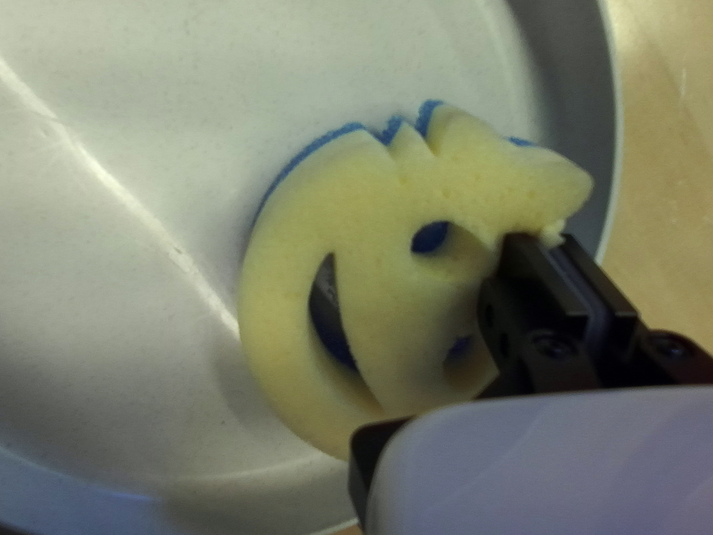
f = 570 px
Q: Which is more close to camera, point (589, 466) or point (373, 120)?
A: point (589, 466)
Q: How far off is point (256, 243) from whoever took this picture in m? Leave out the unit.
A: 0.161
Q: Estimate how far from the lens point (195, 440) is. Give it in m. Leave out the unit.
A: 0.202
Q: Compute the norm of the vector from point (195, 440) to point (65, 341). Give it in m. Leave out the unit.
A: 0.058
